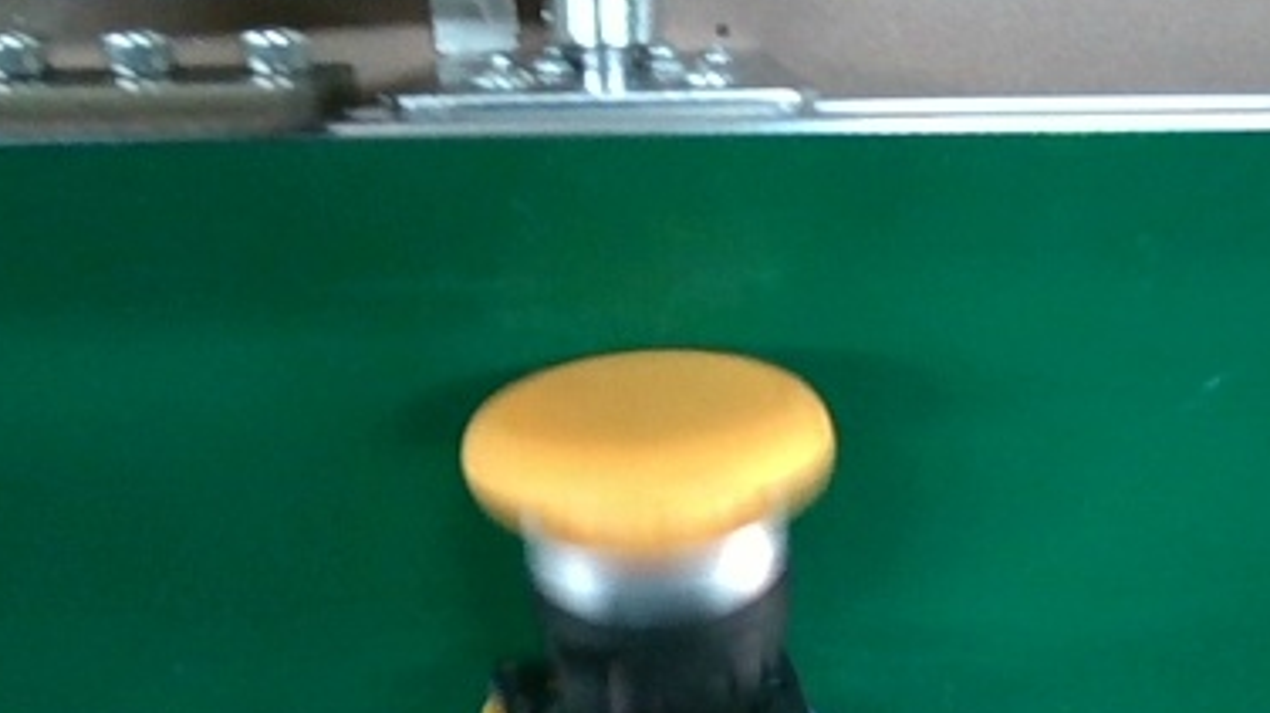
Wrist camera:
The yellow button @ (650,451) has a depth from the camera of five inches.
